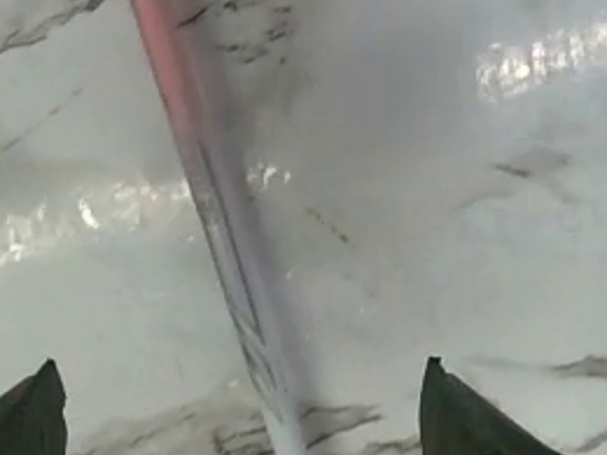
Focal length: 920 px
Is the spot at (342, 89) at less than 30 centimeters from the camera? yes
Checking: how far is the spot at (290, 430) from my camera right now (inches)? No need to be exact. about 8 inches
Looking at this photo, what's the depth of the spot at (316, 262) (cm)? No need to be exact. about 19 centimeters
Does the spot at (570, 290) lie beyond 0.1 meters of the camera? yes
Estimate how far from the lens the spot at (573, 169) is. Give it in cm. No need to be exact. about 18 centimeters
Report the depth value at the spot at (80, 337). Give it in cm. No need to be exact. about 20 centimeters
